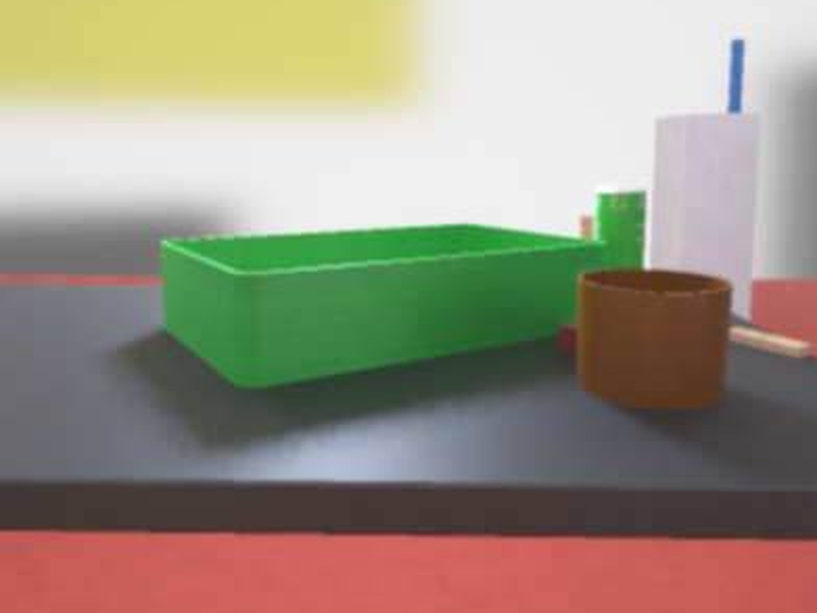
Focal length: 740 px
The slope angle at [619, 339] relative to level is 89 degrees.
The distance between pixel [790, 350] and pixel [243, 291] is 451 mm.
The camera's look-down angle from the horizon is 12 degrees.
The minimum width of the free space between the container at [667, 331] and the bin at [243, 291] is 96 mm.
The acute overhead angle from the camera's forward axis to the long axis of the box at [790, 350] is 28 degrees.
